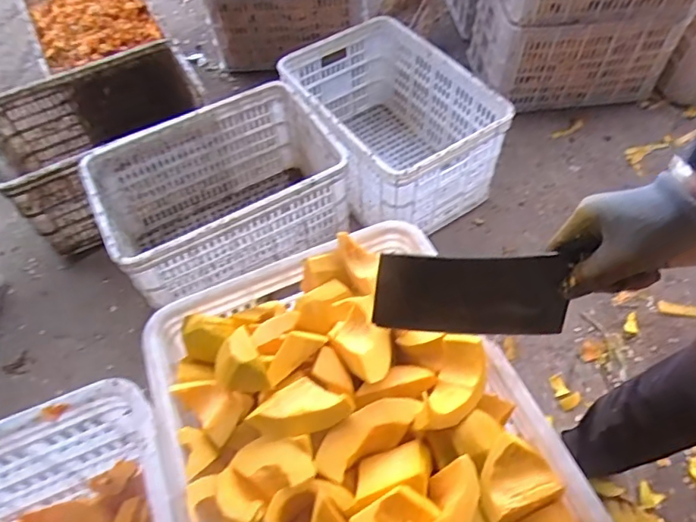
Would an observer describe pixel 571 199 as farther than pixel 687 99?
No

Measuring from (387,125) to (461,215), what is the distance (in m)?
0.408

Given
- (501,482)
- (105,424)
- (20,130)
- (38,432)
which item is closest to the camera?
(501,482)

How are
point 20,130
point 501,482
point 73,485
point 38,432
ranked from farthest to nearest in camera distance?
1. point 20,130
2. point 73,485
3. point 38,432
4. point 501,482

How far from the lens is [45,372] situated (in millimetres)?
1204

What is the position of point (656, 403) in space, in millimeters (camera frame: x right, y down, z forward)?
(381, 175, 630)

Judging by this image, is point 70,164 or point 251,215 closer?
point 251,215

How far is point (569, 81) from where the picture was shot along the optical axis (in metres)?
1.462

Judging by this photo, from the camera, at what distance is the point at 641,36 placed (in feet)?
4.513

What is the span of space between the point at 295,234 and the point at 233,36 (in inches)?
38.94

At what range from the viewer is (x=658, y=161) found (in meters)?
1.390

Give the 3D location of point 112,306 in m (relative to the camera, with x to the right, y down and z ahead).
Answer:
(-0.599, 0.117, 1.300)

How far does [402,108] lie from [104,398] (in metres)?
1.232

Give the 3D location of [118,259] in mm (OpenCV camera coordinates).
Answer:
(-450, -4, 1004)

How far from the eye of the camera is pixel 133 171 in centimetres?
129.2

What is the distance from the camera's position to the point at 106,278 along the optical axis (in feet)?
4.452

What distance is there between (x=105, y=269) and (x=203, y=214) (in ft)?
0.984

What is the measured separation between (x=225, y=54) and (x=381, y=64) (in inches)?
25.64

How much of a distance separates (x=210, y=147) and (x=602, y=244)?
113.2 centimetres

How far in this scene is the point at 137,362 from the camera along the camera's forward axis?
1.180 meters

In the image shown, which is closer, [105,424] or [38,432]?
[38,432]

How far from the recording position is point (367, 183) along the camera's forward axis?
1.179 metres

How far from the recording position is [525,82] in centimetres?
146.8
